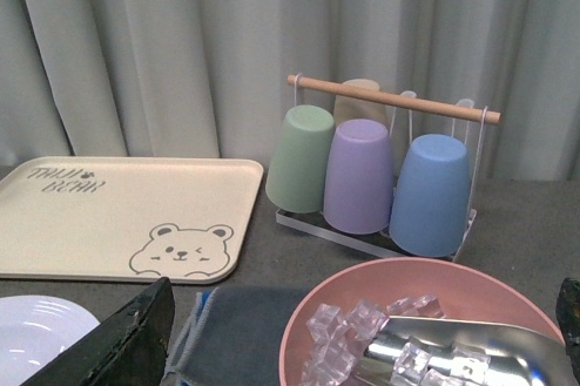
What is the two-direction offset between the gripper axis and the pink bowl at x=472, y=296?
Right by 118 mm; down by 201 mm
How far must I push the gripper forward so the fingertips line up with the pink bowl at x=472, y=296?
210 mm
